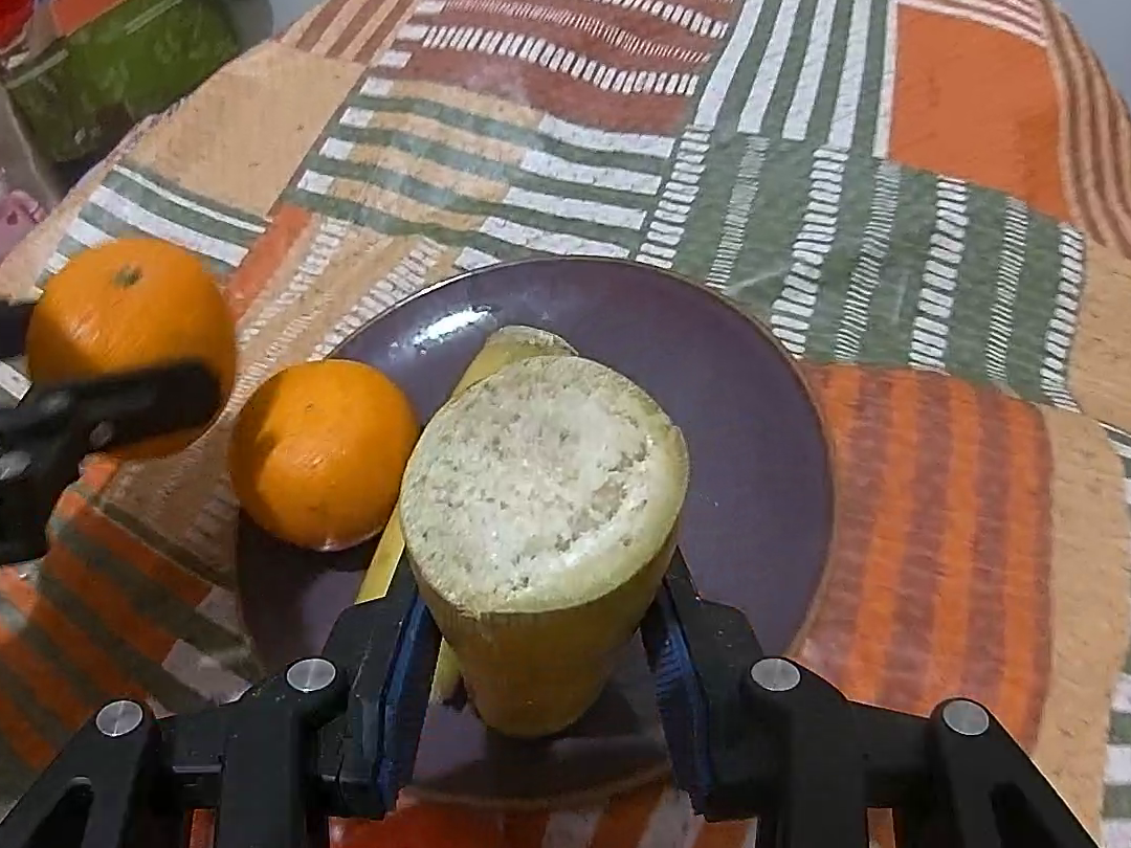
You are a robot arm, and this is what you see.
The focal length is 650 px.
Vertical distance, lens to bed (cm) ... 17.3
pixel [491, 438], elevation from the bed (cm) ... 10.5
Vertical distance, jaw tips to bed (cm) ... 5.3
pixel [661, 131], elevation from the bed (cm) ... 1.8
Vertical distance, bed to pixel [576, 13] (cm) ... 6.4
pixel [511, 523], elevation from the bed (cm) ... 10.4
